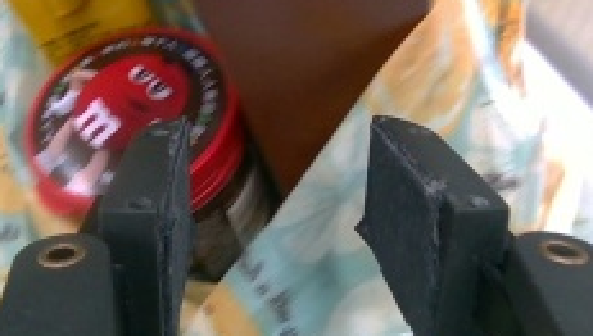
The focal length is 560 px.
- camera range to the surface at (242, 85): 13.6 cm
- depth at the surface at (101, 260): 6.8 cm
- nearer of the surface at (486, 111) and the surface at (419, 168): the surface at (419, 168)
